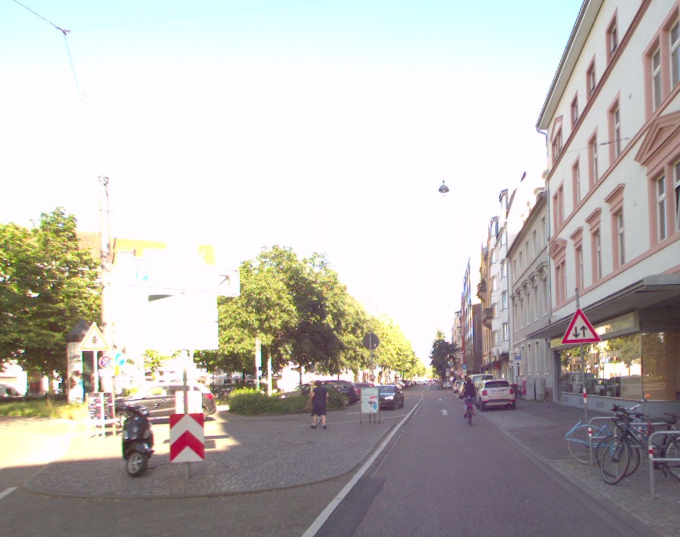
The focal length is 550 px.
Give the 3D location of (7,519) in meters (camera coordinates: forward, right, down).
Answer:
(6.72, -3.74, 2.87)

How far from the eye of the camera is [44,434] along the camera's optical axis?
20587mm

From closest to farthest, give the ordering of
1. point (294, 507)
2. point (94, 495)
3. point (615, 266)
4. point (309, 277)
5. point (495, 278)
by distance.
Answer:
point (294, 507)
point (94, 495)
point (615, 266)
point (309, 277)
point (495, 278)

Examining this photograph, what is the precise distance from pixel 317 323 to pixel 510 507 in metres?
30.0

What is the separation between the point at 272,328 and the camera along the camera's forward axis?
35.2 metres

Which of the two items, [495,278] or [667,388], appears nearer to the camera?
[667,388]

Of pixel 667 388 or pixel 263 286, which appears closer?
pixel 667 388

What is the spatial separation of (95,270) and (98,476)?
32368mm

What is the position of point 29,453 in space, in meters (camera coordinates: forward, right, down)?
(14.05, -7.19, 4.41)

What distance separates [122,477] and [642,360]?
14718mm

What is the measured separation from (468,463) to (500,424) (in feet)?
30.6

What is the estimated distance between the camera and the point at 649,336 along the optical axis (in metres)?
16.2

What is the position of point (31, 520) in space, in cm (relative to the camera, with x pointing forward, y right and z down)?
(671, -350, 289)

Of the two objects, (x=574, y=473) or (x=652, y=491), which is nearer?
(x=652, y=491)

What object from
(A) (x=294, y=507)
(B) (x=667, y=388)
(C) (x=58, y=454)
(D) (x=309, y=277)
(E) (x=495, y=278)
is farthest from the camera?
(E) (x=495, y=278)

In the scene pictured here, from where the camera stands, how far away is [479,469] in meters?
8.96

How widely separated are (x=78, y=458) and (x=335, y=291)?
2927cm

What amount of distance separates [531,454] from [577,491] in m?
4.13

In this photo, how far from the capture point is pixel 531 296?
36490mm

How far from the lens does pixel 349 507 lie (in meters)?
6.58

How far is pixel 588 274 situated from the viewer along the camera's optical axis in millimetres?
22636

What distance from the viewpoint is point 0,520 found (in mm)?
6684

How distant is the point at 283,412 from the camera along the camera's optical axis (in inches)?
1038
